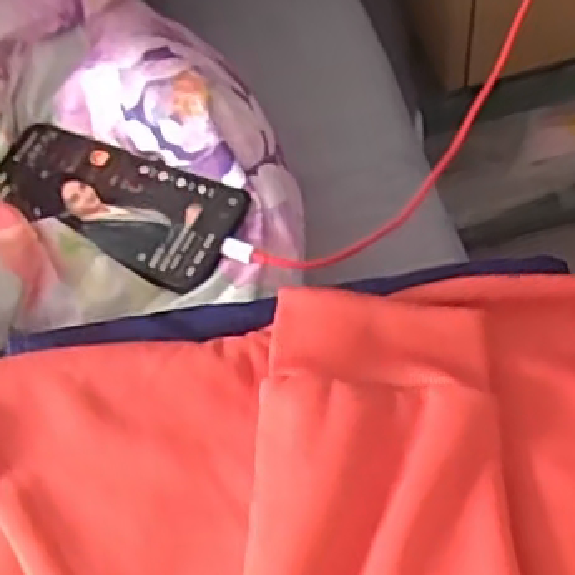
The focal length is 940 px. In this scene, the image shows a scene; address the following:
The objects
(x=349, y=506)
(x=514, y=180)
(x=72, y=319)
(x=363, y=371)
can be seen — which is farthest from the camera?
(x=514, y=180)

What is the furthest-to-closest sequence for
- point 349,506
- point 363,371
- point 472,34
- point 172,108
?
point 472,34, point 172,108, point 363,371, point 349,506

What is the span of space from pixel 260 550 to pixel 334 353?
0.10 meters

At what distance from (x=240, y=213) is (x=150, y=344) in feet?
0.51

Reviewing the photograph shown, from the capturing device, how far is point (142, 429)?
1.476 ft

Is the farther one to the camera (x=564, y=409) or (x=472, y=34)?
(x=472, y=34)

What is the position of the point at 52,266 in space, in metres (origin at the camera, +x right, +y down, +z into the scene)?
(-0.139, -0.012, 0.566)

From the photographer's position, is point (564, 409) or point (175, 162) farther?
point (175, 162)

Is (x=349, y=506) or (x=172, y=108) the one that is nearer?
(x=349, y=506)

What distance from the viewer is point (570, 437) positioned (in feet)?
1.43

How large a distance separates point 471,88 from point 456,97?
0.03 m

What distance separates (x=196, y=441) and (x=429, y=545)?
126 mm

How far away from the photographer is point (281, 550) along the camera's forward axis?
0.40 meters

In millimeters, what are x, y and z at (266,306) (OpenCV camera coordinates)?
(-11, 10, 506)

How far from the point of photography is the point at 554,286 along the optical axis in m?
0.49

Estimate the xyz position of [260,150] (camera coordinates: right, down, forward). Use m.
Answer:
(-0.018, -0.089, 0.621)

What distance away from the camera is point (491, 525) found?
39.3 cm

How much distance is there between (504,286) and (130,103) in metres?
0.27

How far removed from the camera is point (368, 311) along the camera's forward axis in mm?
463

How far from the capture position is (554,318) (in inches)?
19.09

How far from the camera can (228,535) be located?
43.9 centimetres

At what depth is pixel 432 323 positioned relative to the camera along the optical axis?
1.514 feet

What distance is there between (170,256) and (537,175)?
0.65 m
